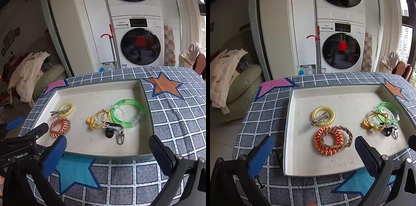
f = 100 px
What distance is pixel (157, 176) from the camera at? 4.2 inches
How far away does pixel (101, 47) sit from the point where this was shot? 43.4 inches
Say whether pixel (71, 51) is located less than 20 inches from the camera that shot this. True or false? False
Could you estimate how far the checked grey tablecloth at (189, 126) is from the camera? 5.8 inches
